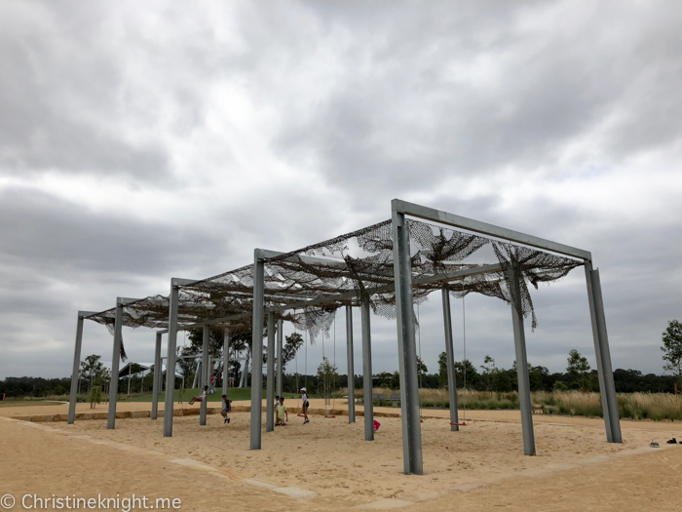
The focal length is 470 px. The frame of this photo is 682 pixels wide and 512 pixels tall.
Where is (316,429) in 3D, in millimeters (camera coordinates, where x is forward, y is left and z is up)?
(14500, 772, -5385)

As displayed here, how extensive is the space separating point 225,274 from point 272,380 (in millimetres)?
4439

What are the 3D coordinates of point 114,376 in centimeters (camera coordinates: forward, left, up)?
(1523, 739, -394)

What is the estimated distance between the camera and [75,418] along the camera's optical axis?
1991 cm

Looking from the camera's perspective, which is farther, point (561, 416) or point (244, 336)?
point (244, 336)

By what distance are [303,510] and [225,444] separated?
6.96 m

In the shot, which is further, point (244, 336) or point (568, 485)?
point (244, 336)

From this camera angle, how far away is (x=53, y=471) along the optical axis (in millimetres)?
6871

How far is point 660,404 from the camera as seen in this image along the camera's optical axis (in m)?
16.7

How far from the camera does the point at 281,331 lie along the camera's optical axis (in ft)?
54.0

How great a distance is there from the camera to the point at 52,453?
8.67 meters

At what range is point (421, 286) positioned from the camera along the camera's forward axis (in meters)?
11.5

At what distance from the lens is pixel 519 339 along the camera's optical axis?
8.91m

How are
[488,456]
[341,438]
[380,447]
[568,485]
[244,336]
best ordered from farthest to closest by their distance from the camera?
[244,336]
[341,438]
[380,447]
[488,456]
[568,485]

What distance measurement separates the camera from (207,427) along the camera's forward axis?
1591cm

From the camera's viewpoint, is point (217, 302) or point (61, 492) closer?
point (61, 492)

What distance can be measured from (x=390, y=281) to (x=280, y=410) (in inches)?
314

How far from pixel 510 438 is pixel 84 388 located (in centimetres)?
5646

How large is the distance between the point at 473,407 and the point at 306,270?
15.9m

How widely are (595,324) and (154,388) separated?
55.4 feet

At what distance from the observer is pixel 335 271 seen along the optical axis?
32.0 ft

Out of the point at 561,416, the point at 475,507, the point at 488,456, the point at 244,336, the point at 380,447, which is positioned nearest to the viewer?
the point at 475,507

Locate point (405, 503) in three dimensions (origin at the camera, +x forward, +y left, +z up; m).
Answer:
(5.19, -0.72, -2.75)
